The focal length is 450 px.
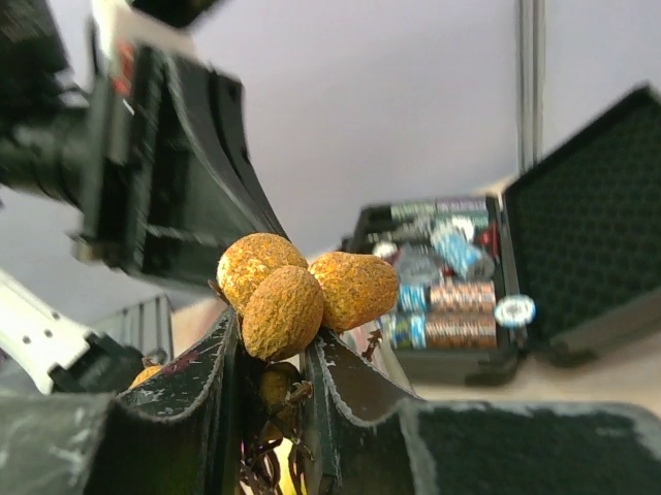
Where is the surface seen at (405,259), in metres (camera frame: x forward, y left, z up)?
(0.585, -0.094, -0.015)

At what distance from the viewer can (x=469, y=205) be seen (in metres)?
0.663

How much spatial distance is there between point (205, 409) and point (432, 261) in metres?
0.521

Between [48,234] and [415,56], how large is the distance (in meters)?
0.641

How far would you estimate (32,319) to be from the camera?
41.0cm

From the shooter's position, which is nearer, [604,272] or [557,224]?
[604,272]

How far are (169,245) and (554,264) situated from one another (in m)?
0.452

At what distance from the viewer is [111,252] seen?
18.9cm

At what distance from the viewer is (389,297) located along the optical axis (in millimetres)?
117

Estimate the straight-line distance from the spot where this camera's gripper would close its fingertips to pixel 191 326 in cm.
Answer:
57.3

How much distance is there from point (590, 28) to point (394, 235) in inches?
16.56

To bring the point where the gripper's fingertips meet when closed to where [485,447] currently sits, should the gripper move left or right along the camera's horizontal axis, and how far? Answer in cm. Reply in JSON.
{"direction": "right", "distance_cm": 2.9}

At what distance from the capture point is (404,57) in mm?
723

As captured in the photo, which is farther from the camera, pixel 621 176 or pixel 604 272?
pixel 621 176

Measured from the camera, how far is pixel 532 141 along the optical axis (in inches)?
34.13

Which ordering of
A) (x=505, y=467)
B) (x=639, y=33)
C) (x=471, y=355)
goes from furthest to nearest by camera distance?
(x=639, y=33), (x=471, y=355), (x=505, y=467)

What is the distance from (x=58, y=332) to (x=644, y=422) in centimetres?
48.4

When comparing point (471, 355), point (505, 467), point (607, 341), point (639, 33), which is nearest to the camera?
point (505, 467)

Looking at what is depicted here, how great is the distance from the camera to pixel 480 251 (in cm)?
54.4

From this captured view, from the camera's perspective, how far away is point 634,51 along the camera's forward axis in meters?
0.644

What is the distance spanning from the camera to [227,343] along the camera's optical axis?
0.104 m

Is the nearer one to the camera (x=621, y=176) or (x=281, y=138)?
(x=621, y=176)

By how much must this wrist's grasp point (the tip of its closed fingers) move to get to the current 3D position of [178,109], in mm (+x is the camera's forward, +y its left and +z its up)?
(31, 45, 78)

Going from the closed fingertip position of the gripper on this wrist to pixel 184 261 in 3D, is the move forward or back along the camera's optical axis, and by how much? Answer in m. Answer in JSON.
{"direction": "forward", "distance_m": 0.049}

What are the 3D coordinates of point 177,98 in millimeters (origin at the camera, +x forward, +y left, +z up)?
(179, 63, 62)

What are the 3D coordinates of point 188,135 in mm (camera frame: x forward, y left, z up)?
(181, 59, 47)

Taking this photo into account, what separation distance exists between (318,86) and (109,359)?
1.619 feet
